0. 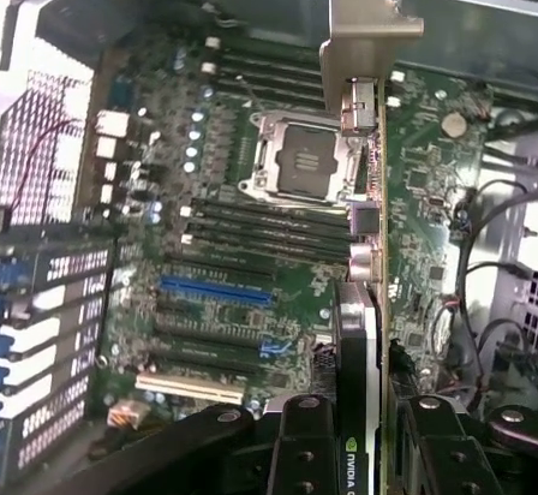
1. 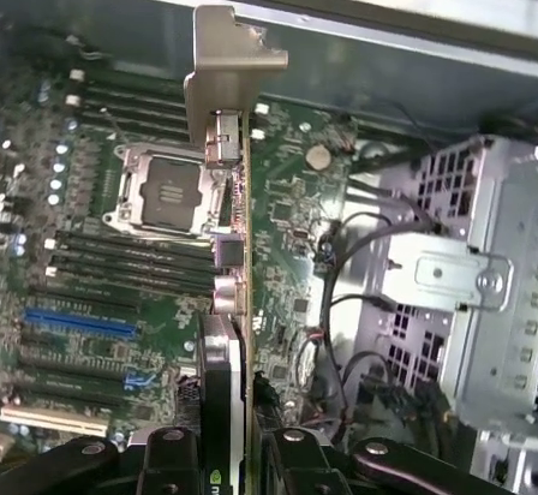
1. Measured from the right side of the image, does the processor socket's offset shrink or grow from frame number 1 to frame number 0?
Shrink.
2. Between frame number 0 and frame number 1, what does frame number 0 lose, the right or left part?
Right.
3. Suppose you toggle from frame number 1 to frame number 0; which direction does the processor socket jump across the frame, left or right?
Right.
